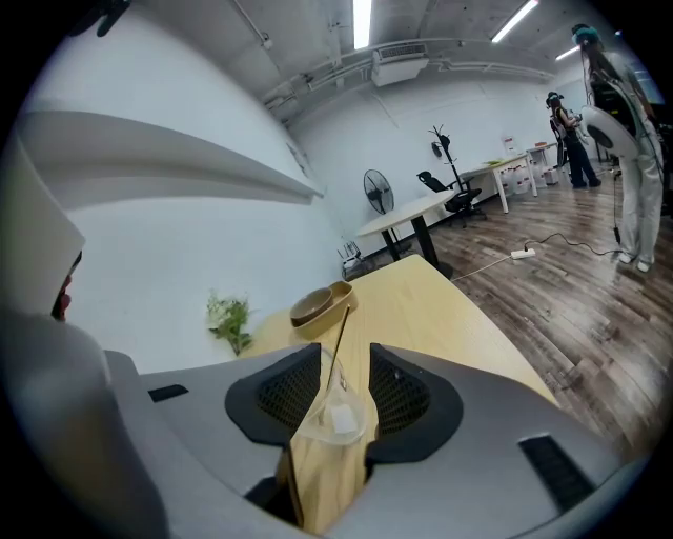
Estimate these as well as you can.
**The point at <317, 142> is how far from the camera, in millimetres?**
~2423 millimetres

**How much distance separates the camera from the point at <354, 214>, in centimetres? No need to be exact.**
~279 centimetres

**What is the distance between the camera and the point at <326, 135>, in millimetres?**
~2356 millimetres

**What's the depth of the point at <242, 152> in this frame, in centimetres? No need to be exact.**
~62 centimetres

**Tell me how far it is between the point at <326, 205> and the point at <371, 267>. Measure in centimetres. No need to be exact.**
~139 centimetres

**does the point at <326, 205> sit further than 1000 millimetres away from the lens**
Yes

